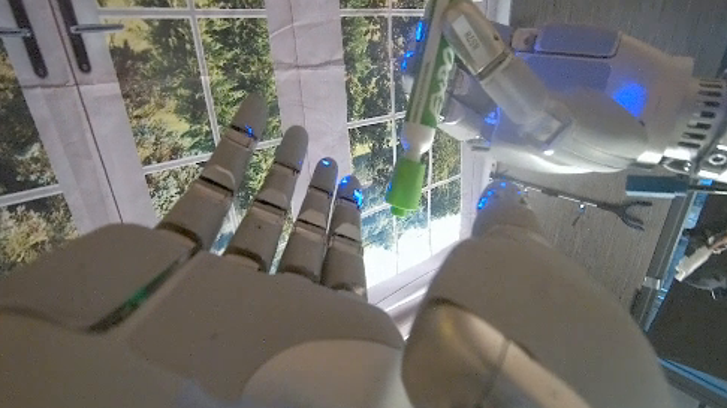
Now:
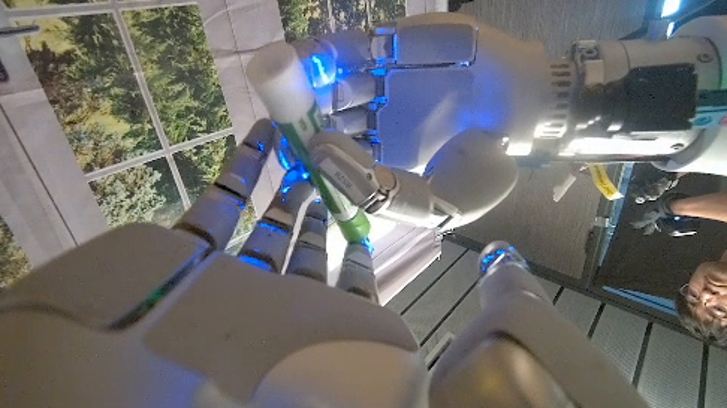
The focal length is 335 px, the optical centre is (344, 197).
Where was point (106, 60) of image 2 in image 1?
[178, 62]
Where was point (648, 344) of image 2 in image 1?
out of view
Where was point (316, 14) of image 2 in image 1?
[376, 37]
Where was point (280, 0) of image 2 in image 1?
[343, 21]
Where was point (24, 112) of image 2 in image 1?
[99, 103]
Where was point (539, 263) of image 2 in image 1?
hidden
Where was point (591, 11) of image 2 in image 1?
hidden
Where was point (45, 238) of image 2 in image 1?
[99, 222]
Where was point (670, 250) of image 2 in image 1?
out of view
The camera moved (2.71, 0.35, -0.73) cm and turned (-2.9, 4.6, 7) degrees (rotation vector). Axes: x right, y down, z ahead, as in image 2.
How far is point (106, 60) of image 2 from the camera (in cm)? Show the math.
Match in image 1: (178, 62)
Lens distortion: small, but non-square pixels can throw off triangulation
Depth by eye: about 46.3 cm
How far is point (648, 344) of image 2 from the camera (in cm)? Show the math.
Match in image 1: out of view, so can't triangulate
Depth by eye: about 153.1 cm
